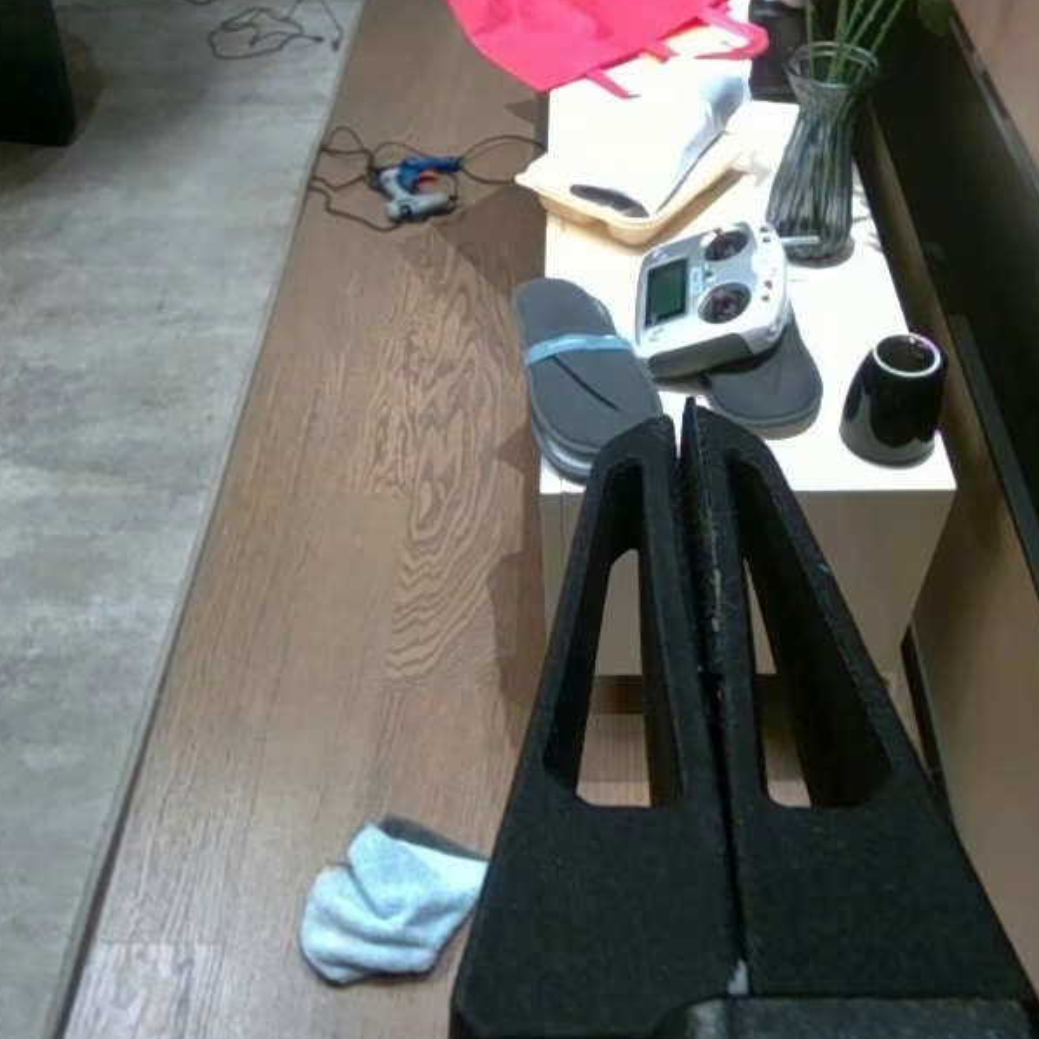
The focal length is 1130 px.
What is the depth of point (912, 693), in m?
1.303
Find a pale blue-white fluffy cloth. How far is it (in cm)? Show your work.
Position in the image: (388, 904)
Edge pixels: (343, 984), (429, 829)
Apparent span = √((429 - 343)² + (984 - 829)²) = 177 px
True span ≈ 17.4 cm
Distance = focal length · true span / apparent span = 1130 · 17.4 / 177 = 111.1 cm
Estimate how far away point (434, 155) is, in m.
2.133
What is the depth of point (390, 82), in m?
2.319
